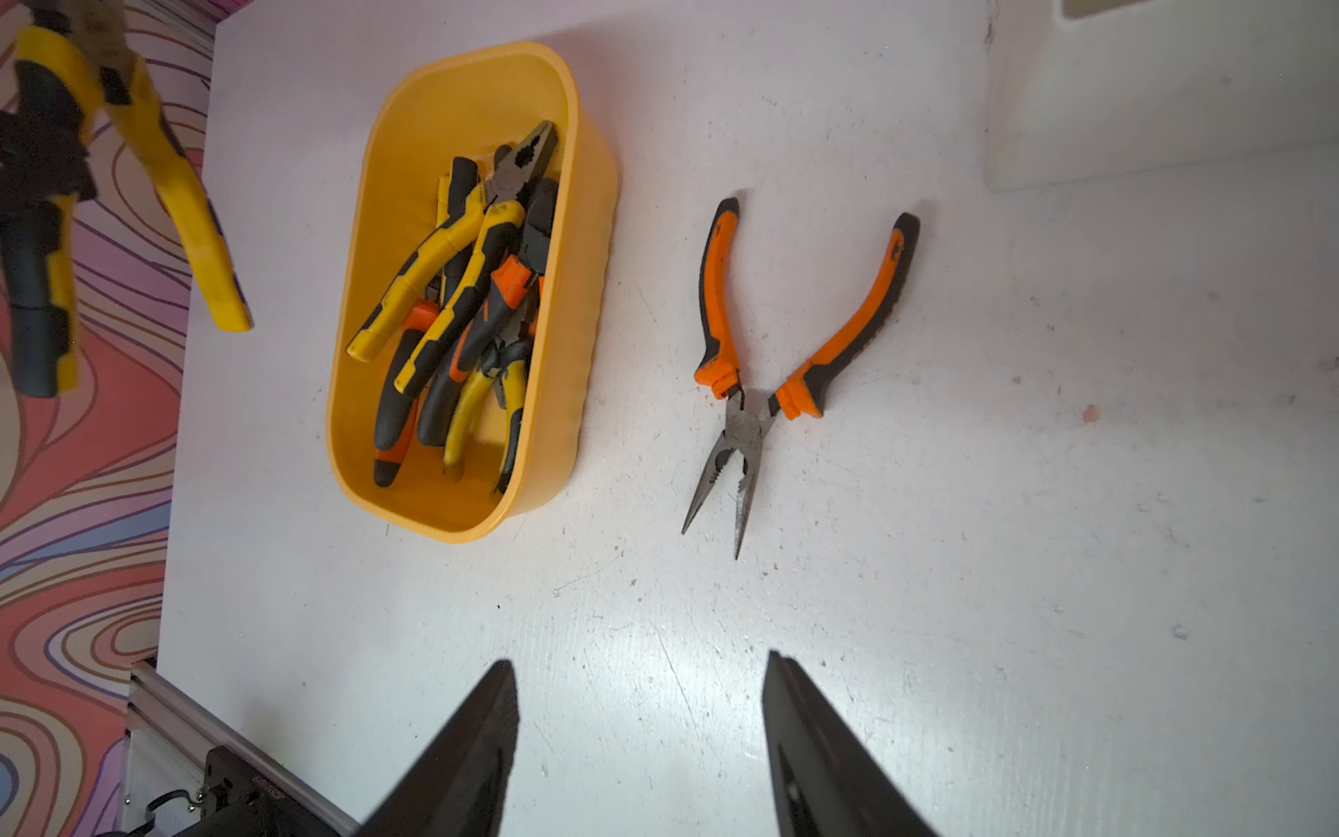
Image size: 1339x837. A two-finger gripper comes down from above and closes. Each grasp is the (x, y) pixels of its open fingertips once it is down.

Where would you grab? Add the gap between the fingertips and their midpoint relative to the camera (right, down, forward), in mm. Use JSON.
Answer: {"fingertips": [[690, 361], [854, 406]], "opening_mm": 86, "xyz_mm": [57, -17, 238]}

